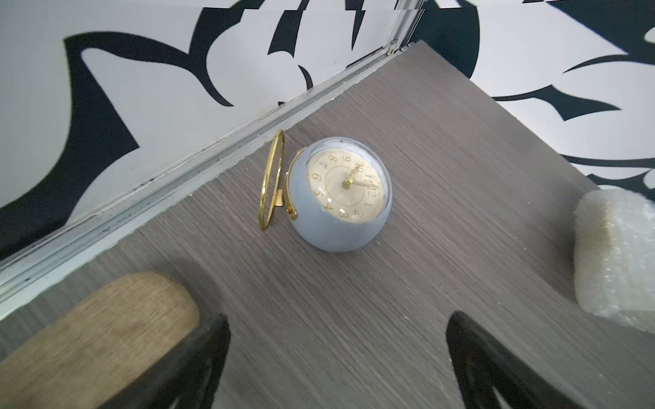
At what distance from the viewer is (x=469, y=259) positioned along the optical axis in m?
0.27

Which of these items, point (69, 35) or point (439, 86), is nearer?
point (69, 35)

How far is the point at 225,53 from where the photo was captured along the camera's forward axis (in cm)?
22.4

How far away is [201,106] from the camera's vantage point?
23.9 centimetres

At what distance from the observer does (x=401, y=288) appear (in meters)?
0.23

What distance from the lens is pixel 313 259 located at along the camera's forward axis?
0.726 ft

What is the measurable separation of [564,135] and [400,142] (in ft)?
1.17

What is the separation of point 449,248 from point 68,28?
0.36m

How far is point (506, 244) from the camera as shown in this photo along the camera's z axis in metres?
0.29

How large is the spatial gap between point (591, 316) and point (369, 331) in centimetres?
27.4

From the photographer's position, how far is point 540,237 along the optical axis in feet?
1.02

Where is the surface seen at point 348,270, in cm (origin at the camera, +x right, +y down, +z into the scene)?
(1.7, 6.6, 22.3)

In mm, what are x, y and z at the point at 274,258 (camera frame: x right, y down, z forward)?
(-53, 53, 216)

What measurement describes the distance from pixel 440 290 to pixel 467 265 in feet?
0.17

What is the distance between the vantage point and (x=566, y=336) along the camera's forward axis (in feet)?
0.80

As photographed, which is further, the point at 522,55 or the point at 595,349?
the point at 522,55

